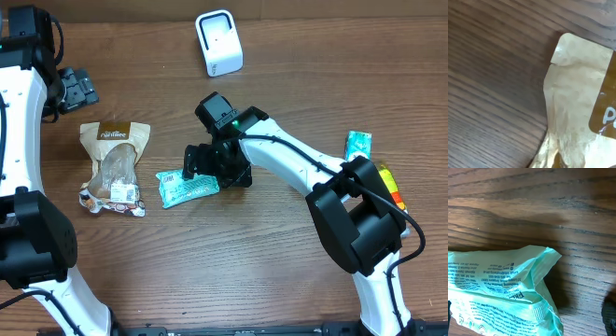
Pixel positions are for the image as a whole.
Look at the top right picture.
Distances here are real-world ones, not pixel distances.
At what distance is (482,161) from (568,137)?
0.104 metres

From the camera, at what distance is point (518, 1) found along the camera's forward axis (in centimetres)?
24.3

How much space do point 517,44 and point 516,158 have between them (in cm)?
10.9

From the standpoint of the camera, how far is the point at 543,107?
26.1cm

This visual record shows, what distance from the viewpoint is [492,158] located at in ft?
0.911

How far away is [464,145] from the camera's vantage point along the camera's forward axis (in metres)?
0.278

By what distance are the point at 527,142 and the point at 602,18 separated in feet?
0.434

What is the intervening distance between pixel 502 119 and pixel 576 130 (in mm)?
82

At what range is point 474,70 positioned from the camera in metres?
0.261

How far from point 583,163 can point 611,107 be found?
0.155ft

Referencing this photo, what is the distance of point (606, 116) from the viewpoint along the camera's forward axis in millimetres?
209

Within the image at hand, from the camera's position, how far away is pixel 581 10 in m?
0.238

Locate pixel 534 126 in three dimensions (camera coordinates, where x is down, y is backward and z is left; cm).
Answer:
(3.9, -26.6, -0.2)

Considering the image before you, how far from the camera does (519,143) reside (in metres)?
0.271

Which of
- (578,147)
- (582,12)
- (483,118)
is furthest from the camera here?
(483,118)

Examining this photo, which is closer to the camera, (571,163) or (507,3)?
(571,163)

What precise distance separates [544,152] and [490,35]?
0.382 ft

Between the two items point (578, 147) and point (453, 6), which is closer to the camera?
point (578, 147)

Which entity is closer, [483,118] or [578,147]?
[578,147]

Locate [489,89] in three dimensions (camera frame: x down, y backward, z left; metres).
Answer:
(0.005, -0.263, 0.039)

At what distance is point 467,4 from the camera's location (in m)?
0.248

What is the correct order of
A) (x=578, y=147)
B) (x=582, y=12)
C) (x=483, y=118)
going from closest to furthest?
(x=578, y=147)
(x=582, y=12)
(x=483, y=118)

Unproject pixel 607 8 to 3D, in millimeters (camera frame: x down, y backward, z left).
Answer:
(-65, -235, -65)
